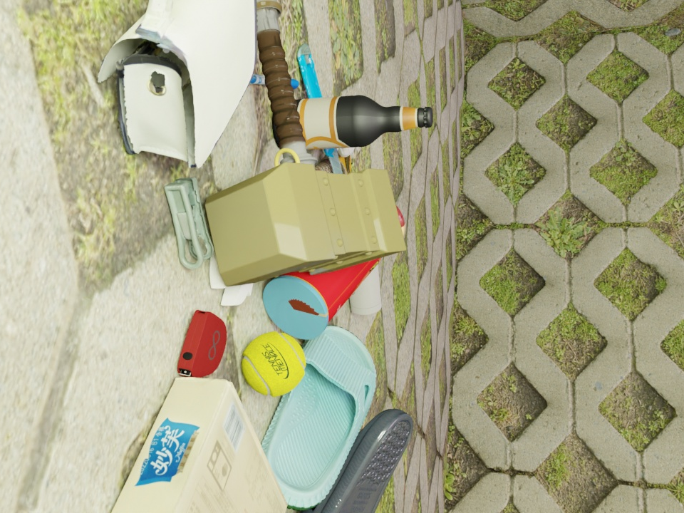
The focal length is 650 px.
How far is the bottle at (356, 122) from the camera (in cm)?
75.8
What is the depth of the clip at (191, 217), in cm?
55.0
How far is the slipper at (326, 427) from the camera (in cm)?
77.9
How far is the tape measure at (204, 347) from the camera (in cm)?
57.6
